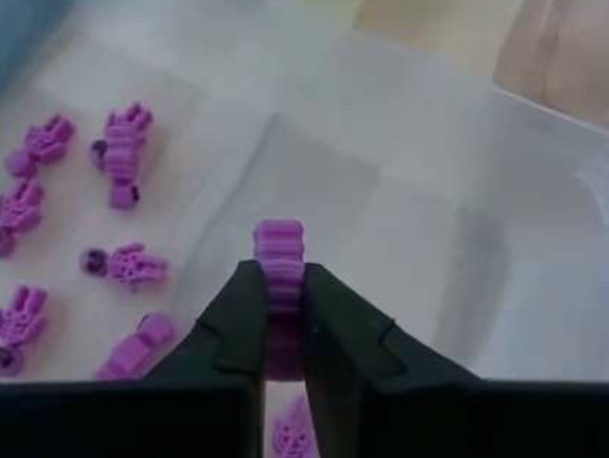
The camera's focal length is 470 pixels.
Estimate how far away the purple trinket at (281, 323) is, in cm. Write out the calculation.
Physical size ≈ 3.6 cm
Opposite edges: (278, 219), (284, 380)
Size in pixels = √((284 - 278)² + (380 - 219)²) = 161 px
Depth = focal length · physical size / size in pixels = 470 · 3.6 / 161 = 10.5 cm
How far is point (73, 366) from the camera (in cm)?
18.0
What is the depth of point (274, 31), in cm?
17.3
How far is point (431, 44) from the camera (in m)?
0.23
